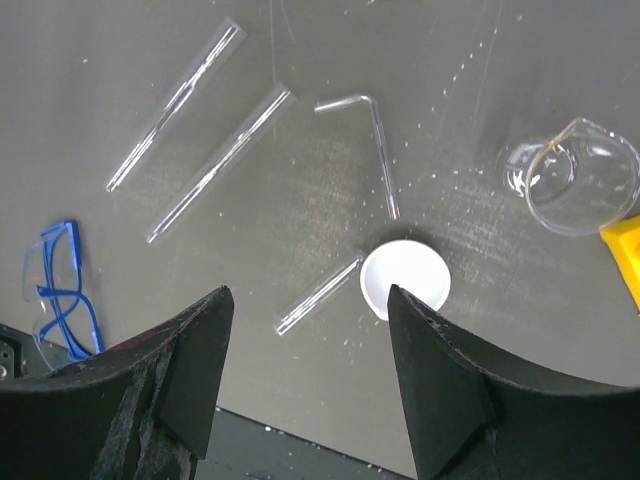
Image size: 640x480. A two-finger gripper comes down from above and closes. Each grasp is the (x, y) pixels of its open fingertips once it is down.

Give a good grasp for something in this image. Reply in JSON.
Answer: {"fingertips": [[83, 317], [108, 313]]}

